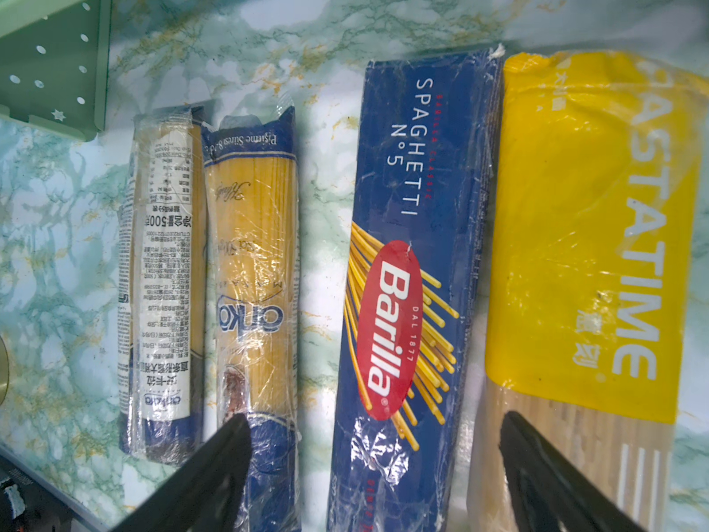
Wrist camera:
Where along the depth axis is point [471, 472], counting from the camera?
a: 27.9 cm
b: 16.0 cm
b
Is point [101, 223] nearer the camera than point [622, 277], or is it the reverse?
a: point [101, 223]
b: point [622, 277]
b
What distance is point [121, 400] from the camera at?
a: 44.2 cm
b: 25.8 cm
b
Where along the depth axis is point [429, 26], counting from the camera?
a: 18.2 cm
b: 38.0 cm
a
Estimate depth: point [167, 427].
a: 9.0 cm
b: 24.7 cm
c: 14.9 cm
b
